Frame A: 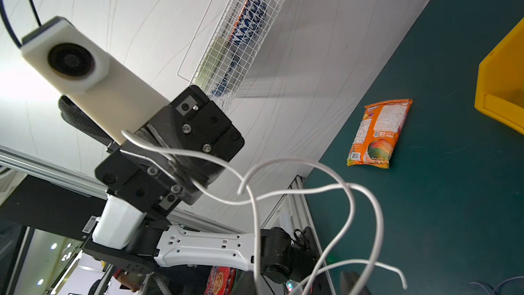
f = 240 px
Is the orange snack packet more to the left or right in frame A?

Right.

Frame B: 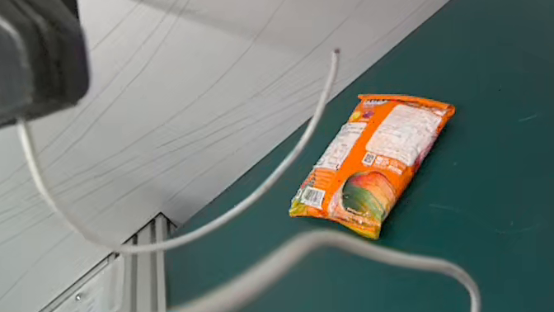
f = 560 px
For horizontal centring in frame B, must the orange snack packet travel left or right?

Left.

